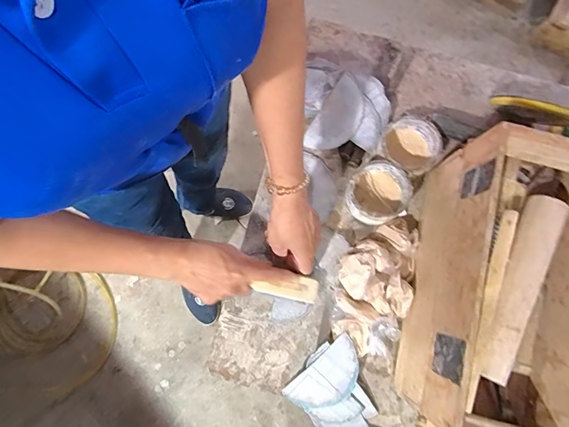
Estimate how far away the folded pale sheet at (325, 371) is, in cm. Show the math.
Edges: (350, 338), (295, 404)
Actual size ≈ 11.4 cm
Size in the image = √((350 − 295)² + (404 − 338)²) = 86 px
Focal length ≈ 370 px
Distance from the camera = focal length × actual size / size in the image = 370 × 11.4 / 86 = 49.0 cm
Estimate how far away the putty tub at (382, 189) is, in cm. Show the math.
Edges: (344, 192), (413, 192)
Actual size ≈ 9.7 cm
Size in the image = 413 − 344 = 69 px
Distance from the camera = focal length × actual size / size in the image = 370 × 9.7 / 69 = 52.0 cm
